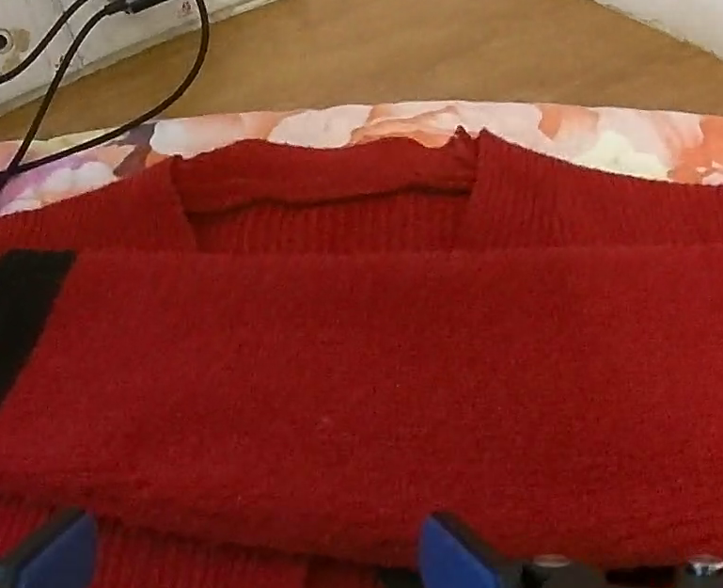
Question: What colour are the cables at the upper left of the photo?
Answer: The cables are black.

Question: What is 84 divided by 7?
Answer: 84 divided by 7 is 12.

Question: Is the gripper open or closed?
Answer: It is open

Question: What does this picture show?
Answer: A red knitted garment with a black patch lies folded on a floral-patterned cloth, with black cables at the upper left and parts of a gripper at the bottom edge.

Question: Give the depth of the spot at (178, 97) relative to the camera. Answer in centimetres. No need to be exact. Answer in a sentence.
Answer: From where the picture was taken, the spot at (178, 97) is about 40 cm away.

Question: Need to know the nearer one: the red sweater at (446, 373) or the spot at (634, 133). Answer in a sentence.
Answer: Of the red sweater at (446, 373) and the spot at (634, 133), the shallower in depth is the red sweater.

